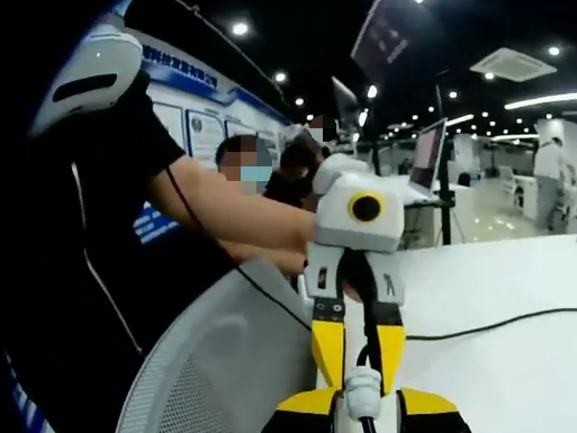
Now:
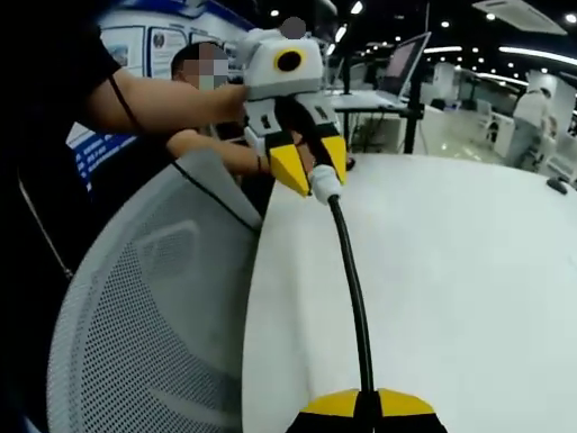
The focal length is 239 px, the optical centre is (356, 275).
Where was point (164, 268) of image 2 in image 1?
[232, 373]
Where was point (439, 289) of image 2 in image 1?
[488, 381]
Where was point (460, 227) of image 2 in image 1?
[503, 315]
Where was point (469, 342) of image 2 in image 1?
[518, 424]
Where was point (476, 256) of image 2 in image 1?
[520, 341]
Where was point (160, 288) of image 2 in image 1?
[229, 391]
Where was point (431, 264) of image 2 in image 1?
[479, 358]
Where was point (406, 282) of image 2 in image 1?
[458, 379]
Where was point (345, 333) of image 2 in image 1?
hidden
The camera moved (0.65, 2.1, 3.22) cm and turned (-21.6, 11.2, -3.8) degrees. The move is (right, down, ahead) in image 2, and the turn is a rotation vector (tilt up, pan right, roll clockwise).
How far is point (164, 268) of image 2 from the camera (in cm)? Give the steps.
In image 1: (232, 373)
Lens distortion: too large to triangulate
Estimated depth ≈ 17.8 cm
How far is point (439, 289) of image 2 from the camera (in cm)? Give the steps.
In image 1: (488, 381)
Lens distortion: too large to triangulate
Estimated depth ≈ 29.0 cm
